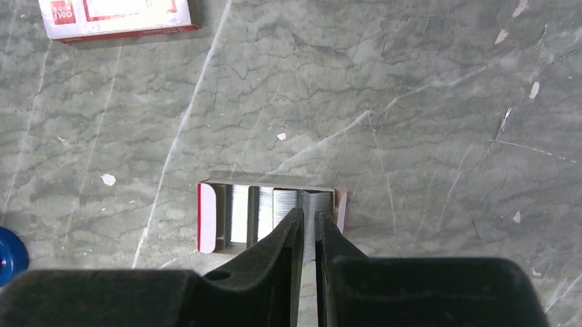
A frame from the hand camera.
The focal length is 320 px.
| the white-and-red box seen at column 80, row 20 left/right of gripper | left |
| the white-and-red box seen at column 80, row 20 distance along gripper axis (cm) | 7 |
